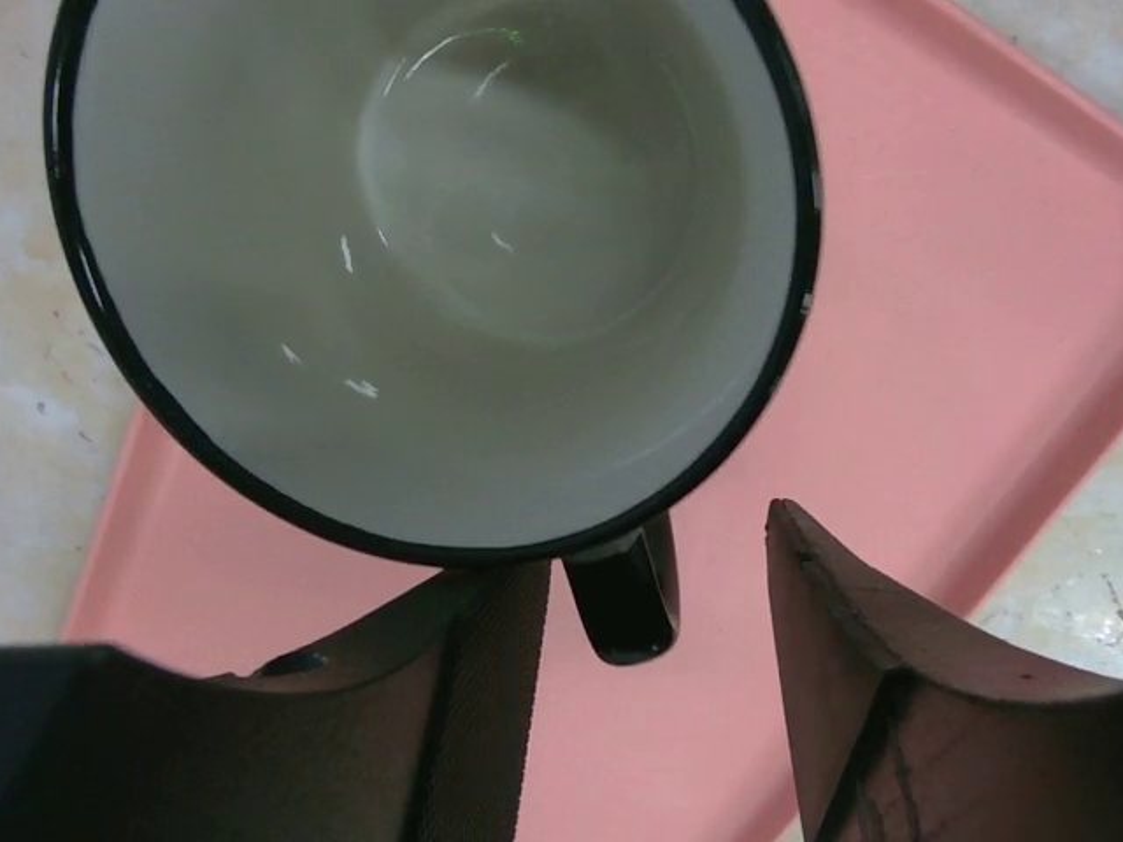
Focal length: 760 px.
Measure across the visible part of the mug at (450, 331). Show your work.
Physical size: about 8.3 cm
Endpoints: (99, 331), (801, 331)
Size in the image = 801 - 99 = 702 px
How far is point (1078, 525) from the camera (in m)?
0.219
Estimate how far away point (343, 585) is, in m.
0.219
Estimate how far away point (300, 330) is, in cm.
11.1
